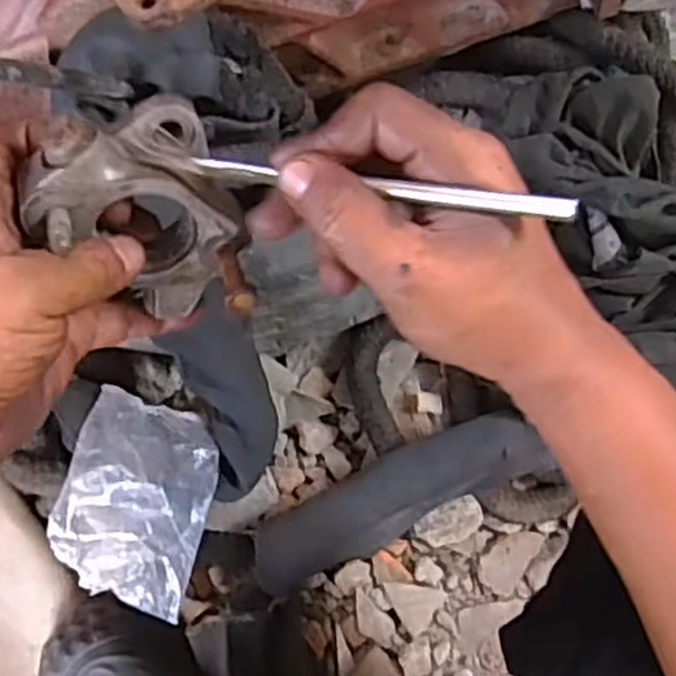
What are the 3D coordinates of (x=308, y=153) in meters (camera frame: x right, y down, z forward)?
(-0.009, -0.064, 0.285)

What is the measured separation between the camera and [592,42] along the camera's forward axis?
578 millimetres

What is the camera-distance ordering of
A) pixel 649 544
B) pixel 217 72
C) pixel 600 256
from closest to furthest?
1. pixel 649 544
2. pixel 217 72
3. pixel 600 256

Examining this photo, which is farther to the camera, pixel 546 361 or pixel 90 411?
pixel 90 411

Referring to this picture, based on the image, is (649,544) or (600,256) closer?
(649,544)

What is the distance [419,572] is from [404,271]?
1.460 feet

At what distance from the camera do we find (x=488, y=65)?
0.618 meters

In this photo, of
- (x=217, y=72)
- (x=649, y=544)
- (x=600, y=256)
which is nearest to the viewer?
(x=649, y=544)

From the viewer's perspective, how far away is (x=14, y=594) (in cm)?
64.9

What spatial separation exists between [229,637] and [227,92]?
37.2 cm

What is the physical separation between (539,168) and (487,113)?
5.8 cm

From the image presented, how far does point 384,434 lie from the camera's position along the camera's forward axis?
0.652 meters

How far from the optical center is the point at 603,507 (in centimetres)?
28.6

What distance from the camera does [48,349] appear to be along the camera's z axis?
28.7 centimetres

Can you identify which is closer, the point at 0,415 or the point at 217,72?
the point at 0,415

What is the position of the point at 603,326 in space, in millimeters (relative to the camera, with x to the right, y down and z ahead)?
(98, -4, 291)

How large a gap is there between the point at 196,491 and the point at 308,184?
352 mm

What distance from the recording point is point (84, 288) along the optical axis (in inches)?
11.71

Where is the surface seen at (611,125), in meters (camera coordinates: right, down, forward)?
(0.188, -0.146, 0.538)

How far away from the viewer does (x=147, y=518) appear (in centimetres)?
58.5

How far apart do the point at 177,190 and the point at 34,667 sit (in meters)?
0.479

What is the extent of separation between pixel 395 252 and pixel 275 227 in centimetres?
6.1

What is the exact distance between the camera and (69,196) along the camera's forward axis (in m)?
0.305
